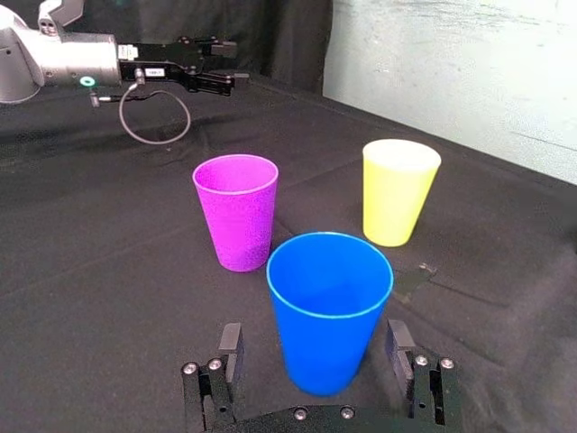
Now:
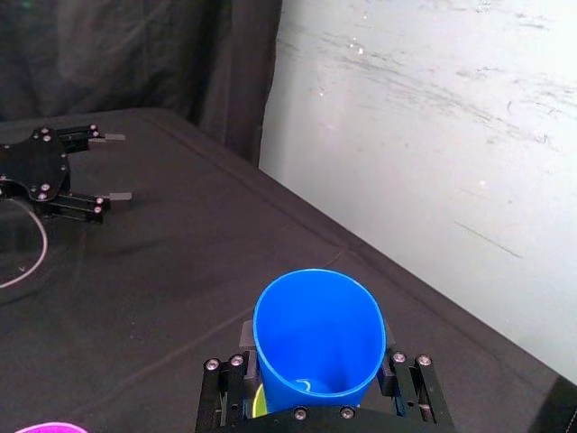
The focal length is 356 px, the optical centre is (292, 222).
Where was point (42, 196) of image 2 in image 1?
[193, 71]
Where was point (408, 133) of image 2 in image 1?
[461, 58]
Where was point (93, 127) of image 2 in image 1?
[214, 38]
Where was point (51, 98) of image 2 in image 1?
hidden
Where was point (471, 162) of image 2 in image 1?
[523, 70]
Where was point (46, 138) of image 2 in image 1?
[186, 42]
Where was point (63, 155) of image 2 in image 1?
[199, 51]
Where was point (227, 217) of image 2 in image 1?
[309, 123]
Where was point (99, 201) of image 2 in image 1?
[228, 77]
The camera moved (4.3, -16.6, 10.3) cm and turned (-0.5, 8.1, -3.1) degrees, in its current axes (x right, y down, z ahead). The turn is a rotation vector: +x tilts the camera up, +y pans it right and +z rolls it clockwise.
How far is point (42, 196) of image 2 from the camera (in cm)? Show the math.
Same point in image 1: (193, 71)
Lens distortion: small
With the camera's turn undone = (193, 71) rotated by (0.5, -8.1, 3.1) degrees = (145, 53)
Disparity in y = 53 − 196 = -143 px
Pixels from centre = 53 − 222 = -169 px
Depth = (focal length × move down − pixels from centre × move ahead) / disparity = (356 × (-16.6) − (-169) × 10.3) / (-143) = (-5909.6 − (-1740.7)) / (-143) = -4168.9 / (-143) = 29.2 cm
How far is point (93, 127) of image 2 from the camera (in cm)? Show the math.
Same point in image 1: (214, 38)
Lens distortion: small
With the camera's turn undone = (214, 38) rotated by (0.5, -8.1, 3.1) degrees = (170, 21)
Disparity in y = 21 − 127 = -106 px
Pixels from centre = 21 − 222 = -201 px
Depth = (focal length × move down − pixels from centre × move ahead) / disparity = (356 × (-16.6) − (-201) × 10.3) / (-106) = (-5909.6 − (-2070.3)) / (-106) = -3839.3 / (-106) = 36.2 cm
